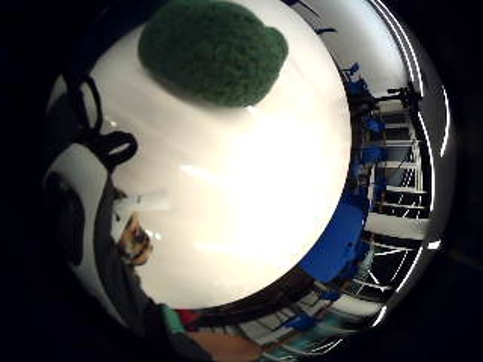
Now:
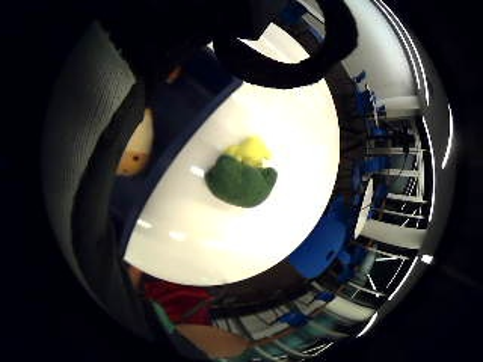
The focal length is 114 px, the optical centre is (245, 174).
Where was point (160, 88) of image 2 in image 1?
out of view
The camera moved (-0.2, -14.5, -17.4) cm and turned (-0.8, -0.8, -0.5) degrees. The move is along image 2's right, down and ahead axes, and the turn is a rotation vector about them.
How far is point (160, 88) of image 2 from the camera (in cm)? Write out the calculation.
Same point in image 1: out of view, so can't triangulate
Depth ~ 17.0 cm
